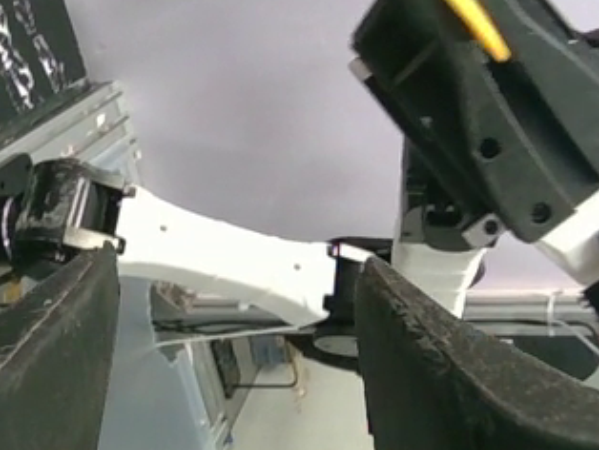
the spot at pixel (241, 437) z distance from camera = 119.1 in.
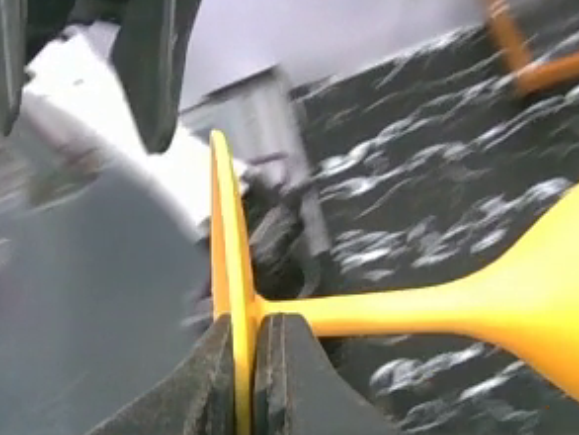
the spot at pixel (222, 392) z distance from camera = 4.4 in.
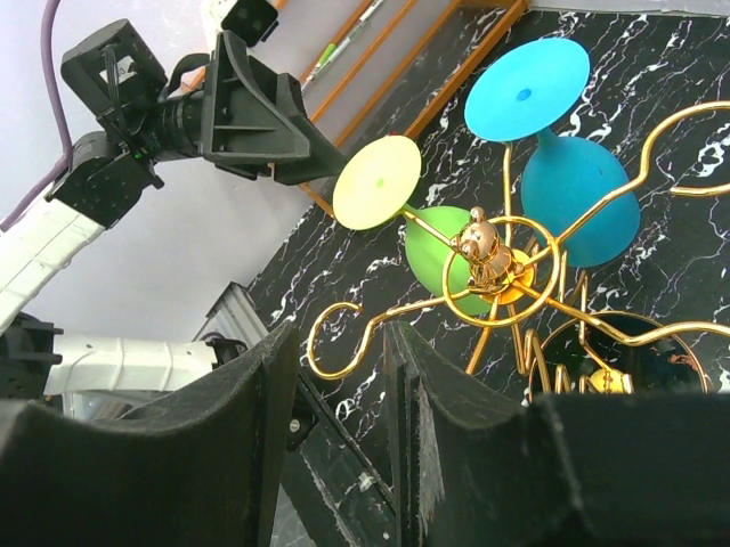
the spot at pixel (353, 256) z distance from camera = 29.8 in.
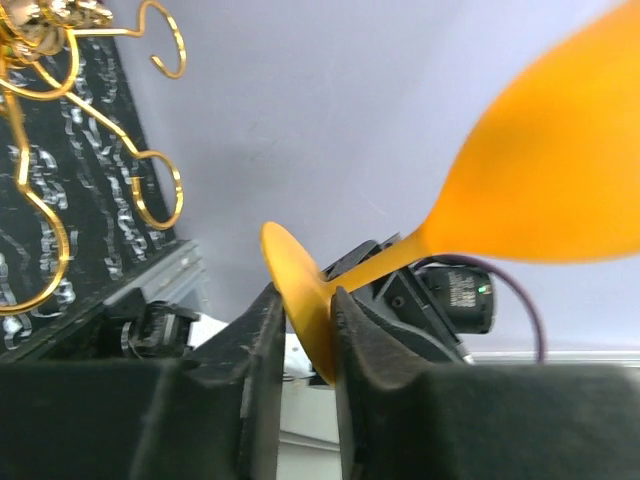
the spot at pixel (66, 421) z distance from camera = 1.4 in.
